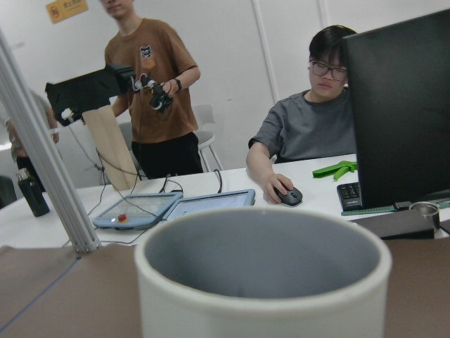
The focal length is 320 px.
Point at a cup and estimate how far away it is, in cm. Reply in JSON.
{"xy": [252, 271], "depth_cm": 15.3}
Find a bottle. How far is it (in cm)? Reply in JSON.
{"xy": [27, 183], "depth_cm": 144.3}
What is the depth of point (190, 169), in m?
1.90
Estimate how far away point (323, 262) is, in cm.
14.1
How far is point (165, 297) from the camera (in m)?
0.09
